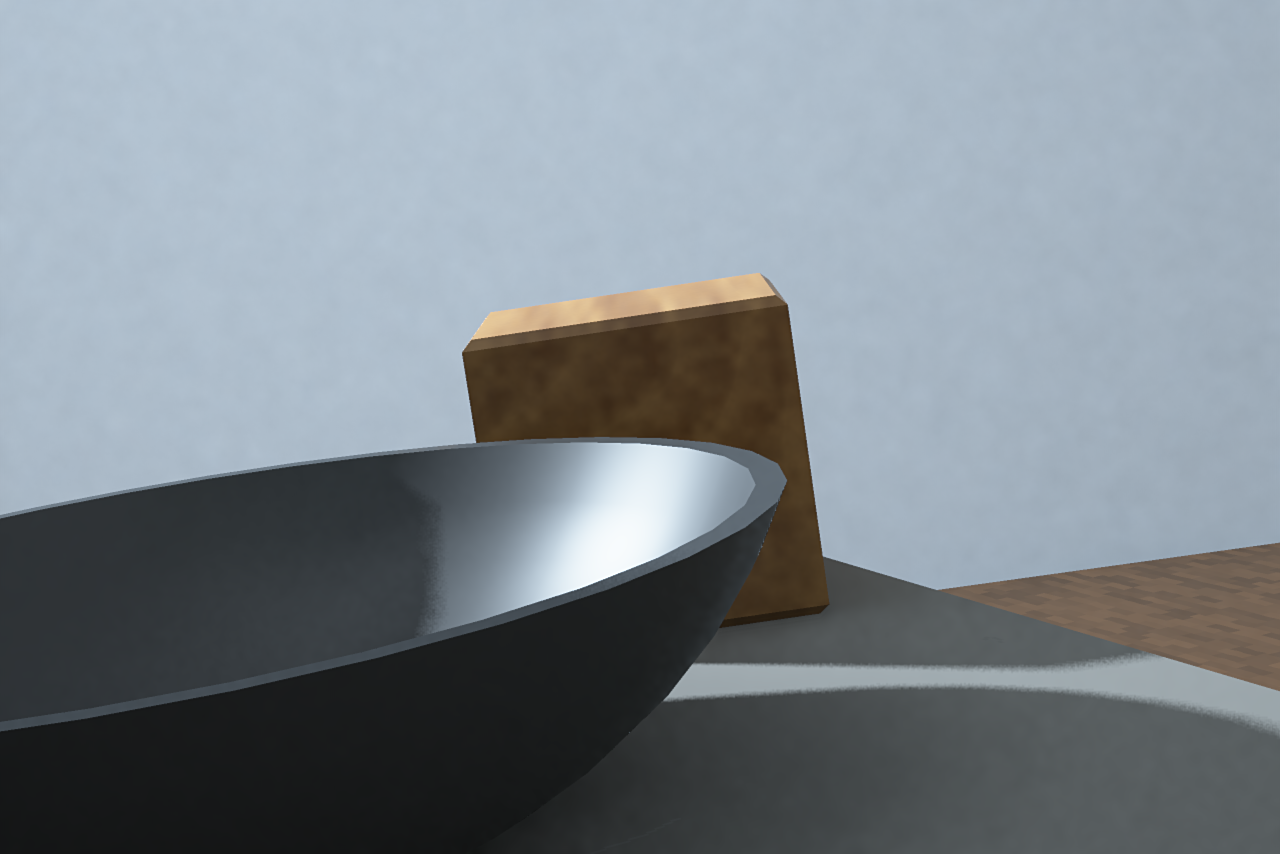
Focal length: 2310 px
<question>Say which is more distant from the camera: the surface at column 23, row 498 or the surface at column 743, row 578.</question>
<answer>surface at column 23, row 498</answer>
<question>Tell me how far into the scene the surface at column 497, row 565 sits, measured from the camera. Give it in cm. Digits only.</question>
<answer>26.4</answer>
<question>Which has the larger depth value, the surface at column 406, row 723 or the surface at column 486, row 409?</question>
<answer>surface at column 486, row 409</answer>
